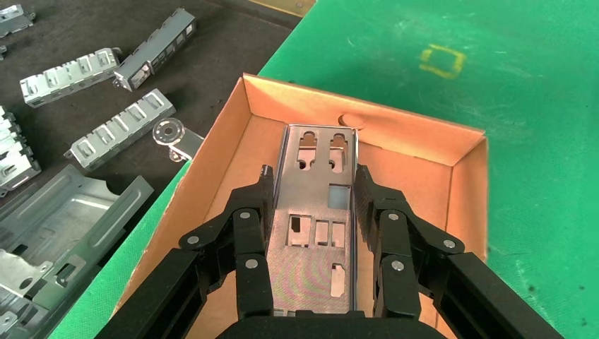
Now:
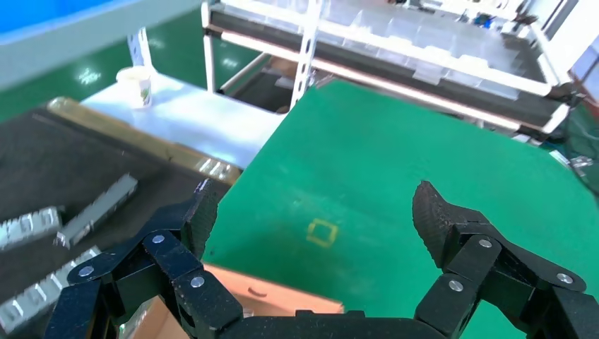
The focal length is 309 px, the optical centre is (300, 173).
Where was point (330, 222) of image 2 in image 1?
[453, 48]
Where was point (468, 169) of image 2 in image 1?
out of view
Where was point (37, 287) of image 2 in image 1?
[104, 128]
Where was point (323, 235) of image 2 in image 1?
[443, 64]
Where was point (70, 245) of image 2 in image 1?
[131, 87]
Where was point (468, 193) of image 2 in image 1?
out of view
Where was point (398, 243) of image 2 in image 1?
[562, 74]
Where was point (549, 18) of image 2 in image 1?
out of view
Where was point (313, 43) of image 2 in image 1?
out of view
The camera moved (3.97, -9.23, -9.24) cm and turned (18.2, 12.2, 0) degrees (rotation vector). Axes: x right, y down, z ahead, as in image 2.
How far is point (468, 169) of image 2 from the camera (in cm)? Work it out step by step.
Match in image 1: out of view, so can't triangulate
Estimated depth ≈ 59.4 cm
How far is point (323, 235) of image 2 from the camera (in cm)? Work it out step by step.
Match in image 1: (443, 64)
Lens distortion: small
Without the rotation = (443, 64) rotated by (-18.2, -12.2, 0) degrees = (363, 170)
Parallax in y = 170 − 235 = -65 px
Pixels from centre = 170 − 173 = -3 px
Depth = (focal length × move down − pixels from centre × move ahead) / parallax = (309 × (-9.23) − (-3) × (-9.24)) / (-65) = (-2852.07 − 27.72) / (-65) = -2879.79 / (-65) = 44.3 cm
